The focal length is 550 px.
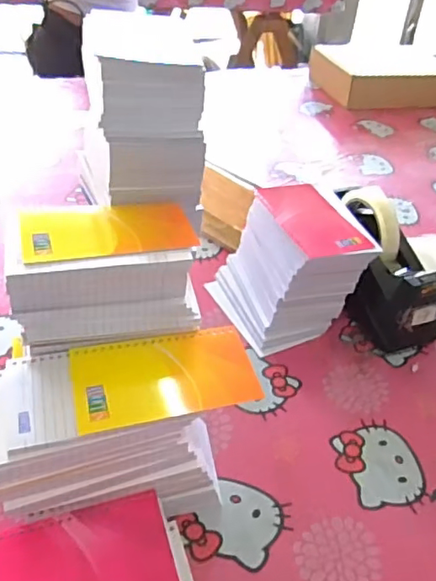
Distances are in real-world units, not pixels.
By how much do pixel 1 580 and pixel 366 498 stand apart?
28.2 centimetres

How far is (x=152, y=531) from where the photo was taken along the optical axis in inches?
15.46

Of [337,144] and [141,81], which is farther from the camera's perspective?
[337,144]

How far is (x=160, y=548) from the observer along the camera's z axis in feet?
1.263

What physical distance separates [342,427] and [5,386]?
0.298 metres

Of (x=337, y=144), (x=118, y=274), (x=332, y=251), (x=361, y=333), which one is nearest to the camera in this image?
(x=118, y=274)

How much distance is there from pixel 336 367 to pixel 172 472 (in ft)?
0.753

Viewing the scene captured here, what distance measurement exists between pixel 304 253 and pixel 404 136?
647 millimetres

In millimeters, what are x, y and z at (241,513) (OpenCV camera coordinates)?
(20, 179, 450)

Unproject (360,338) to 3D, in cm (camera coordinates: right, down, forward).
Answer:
(16.0, 5.4, 61.2)

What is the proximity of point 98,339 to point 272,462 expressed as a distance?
7.34 inches

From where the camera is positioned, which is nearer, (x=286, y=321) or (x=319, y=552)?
(x=319, y=552)

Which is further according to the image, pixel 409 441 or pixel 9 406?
pixel 409 441

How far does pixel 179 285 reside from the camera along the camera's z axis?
43.8 cm

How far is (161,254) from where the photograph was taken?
421 millimetres

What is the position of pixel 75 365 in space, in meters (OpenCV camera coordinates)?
(-0.104, 0.055, 0.415)

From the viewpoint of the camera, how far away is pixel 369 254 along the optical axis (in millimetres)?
561

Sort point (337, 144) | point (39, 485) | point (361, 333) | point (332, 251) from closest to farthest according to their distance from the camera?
point (39, 485) < point (332, 251) < point (361, 333) < point (337, 144)

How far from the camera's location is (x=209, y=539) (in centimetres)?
43.3

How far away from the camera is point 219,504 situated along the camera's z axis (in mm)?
453

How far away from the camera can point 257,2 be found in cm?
199.1

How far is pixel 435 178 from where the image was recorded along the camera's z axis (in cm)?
93.0

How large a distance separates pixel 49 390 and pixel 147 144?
0.679 ft
